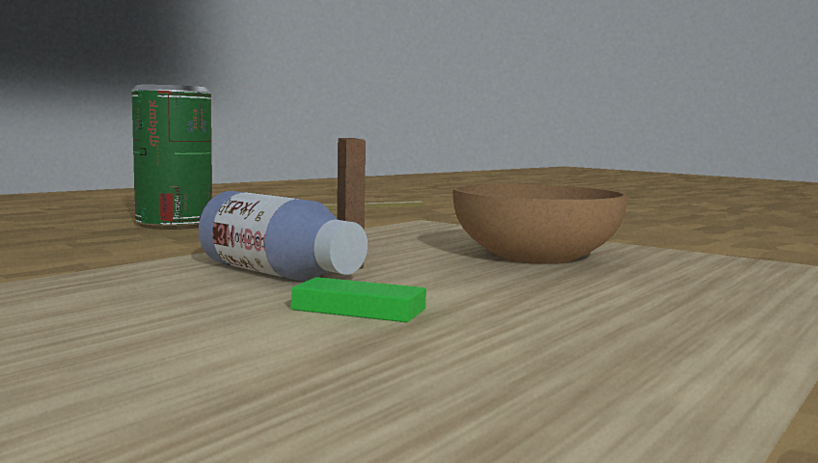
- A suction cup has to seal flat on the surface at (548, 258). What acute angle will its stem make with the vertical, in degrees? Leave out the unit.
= 32
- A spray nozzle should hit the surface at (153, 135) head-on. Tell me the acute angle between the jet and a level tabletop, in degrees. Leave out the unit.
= 0
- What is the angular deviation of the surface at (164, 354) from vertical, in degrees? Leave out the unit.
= 90
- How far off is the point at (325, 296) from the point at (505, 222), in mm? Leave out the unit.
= 166
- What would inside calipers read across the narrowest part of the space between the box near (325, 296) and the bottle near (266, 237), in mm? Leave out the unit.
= 16
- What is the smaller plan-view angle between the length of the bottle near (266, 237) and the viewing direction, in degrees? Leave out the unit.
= 50
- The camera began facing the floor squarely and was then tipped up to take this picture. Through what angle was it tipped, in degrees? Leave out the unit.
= 82
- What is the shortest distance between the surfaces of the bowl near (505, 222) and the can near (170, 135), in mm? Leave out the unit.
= 233
